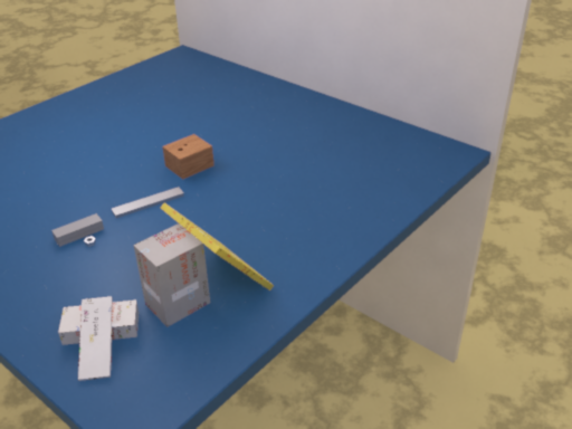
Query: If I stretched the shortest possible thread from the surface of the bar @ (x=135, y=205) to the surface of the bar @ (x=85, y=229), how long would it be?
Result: approx. 3 cm
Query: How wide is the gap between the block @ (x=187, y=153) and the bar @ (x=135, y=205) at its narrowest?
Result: approx. 4 cm
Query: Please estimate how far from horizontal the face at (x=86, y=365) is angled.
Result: approx. 20°
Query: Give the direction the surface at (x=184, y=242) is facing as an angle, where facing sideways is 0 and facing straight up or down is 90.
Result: approx. 90°
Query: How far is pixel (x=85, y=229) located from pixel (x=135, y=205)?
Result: approx. 11 cm
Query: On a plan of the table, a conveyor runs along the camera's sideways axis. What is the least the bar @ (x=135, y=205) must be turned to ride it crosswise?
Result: approx. 60°
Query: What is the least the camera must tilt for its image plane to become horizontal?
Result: approx. 54°
